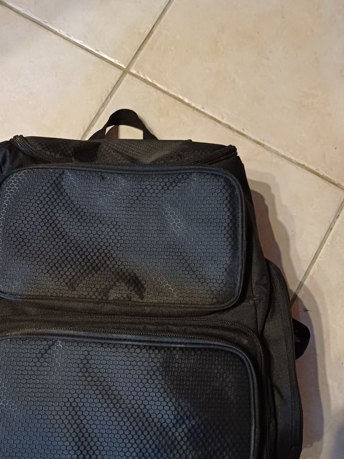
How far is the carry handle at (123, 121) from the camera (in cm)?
55.2
